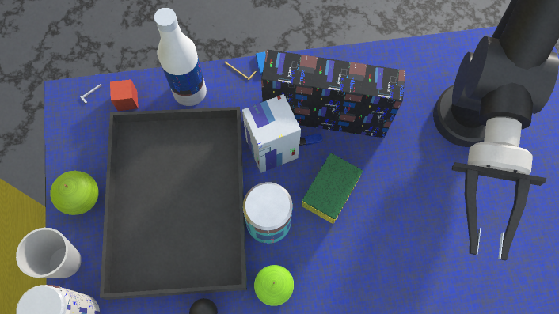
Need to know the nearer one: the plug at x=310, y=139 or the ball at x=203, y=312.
ball
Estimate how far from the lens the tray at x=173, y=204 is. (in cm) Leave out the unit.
91.5
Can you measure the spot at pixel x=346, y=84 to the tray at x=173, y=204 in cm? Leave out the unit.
35.0
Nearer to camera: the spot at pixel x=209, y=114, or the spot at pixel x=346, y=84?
spot at pixel x=346, y=84
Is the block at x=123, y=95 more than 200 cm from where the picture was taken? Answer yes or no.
No
